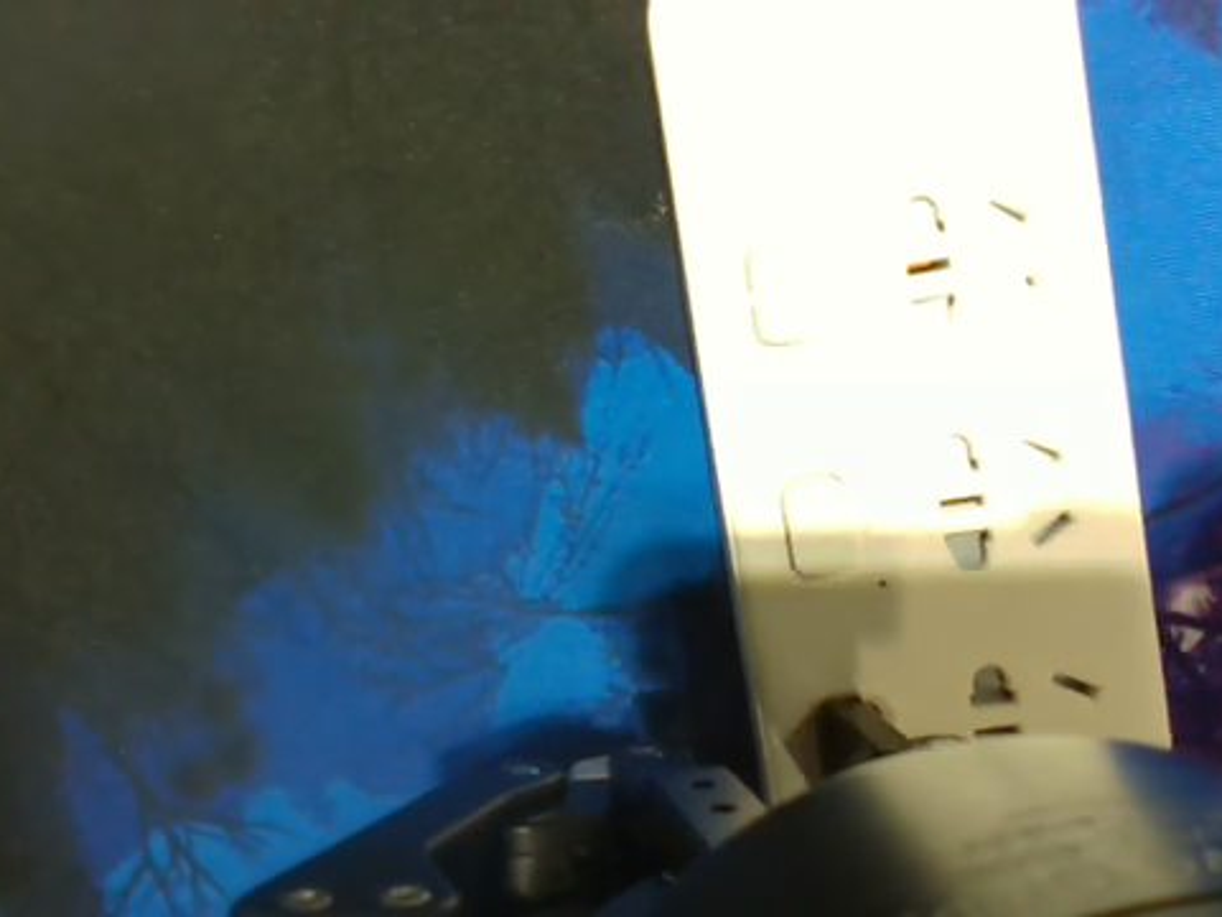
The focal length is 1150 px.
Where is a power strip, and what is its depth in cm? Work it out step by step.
Location: (882, 136)
Opposite edges: (705, 402), (1116, 343)
Size in the image = √((1116 − 705)² + (402 − 343)²) = 415 px
Actual size ≈ 7.1 cm
Distance from the camera = focal length × actual size / size in the image = 1150 × 7.1 / 415 = 19.7 cm
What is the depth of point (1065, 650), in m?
0.20
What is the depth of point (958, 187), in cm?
19.9
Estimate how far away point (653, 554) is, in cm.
23.6
